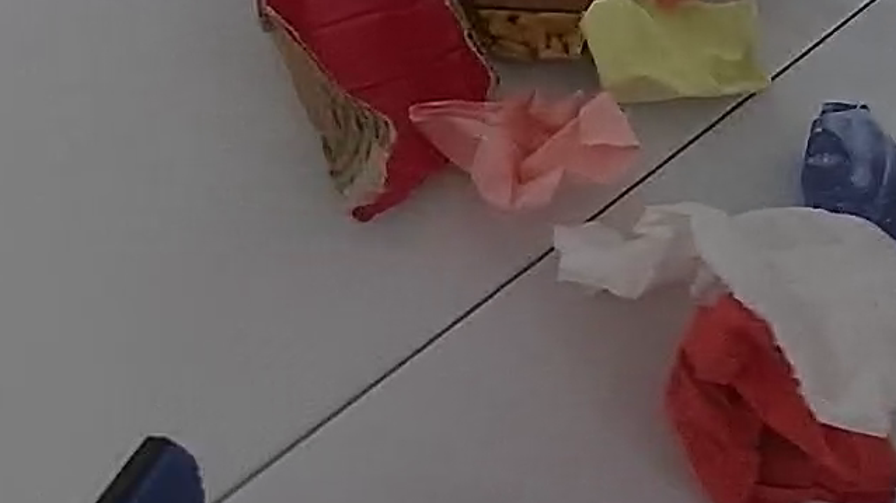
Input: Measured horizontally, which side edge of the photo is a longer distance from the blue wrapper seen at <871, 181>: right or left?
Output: left
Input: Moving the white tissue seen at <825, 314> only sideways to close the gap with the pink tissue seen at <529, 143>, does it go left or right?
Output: left
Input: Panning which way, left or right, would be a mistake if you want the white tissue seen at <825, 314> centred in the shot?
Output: left
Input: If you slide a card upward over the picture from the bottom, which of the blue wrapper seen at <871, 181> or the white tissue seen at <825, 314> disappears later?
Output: the blue wrapper
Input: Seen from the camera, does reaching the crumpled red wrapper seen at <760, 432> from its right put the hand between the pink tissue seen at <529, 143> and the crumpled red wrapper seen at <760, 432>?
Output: no
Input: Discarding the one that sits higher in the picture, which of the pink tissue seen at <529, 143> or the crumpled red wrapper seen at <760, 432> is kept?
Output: the crumpled red wrapper
